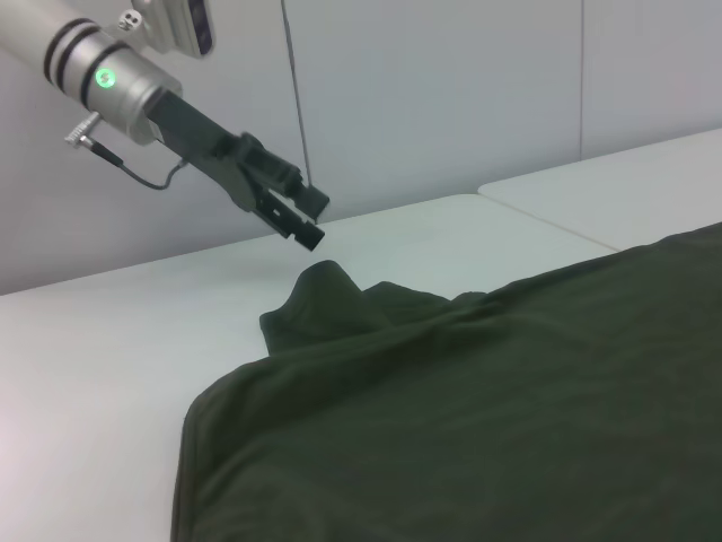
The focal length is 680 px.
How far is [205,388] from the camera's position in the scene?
0.47 metres

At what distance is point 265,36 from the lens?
0.76 meters

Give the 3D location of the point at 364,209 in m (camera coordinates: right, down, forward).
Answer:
(-0.004, -0.081, 0.877)

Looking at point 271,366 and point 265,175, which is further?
point 265,175

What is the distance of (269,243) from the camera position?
0.78 metres

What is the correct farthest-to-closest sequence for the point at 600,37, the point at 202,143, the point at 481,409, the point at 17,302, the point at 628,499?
the point at 600,37, the point at 17,302, the point at 202,143, the point at 481,409, the point at 628,499

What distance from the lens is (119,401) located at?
1.605 feet

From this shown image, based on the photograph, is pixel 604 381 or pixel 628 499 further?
pixel 604 381

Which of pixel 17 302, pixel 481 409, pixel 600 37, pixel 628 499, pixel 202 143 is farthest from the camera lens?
pixel 600 37

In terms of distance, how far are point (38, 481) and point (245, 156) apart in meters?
0.28

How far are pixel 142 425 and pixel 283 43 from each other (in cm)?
48.1

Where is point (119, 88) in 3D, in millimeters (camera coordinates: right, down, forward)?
(-199, -147, 553)

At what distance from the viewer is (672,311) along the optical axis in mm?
519

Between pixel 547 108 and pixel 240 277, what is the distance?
492 mm

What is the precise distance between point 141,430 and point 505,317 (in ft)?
0.90

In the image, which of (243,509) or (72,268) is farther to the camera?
(72,268)

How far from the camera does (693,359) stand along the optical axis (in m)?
0.46

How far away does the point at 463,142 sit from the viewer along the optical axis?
896 mm

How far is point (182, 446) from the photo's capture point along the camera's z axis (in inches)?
16.29

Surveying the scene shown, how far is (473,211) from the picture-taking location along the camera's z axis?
80.6 cm

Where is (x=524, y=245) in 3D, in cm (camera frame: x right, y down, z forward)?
(15.6, -2.7, 68.4)

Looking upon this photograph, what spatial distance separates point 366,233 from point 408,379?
1.111 feet

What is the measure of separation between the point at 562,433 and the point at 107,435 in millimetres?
288
